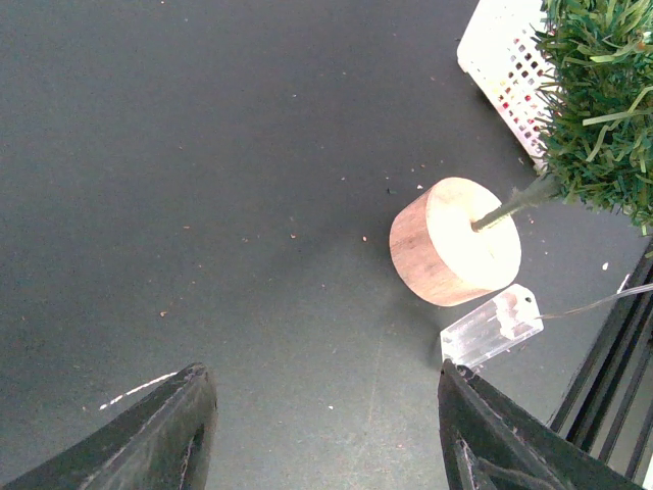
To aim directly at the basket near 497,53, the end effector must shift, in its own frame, up.
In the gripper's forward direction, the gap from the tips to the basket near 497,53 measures 403 millimeters.
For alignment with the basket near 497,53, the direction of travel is right.
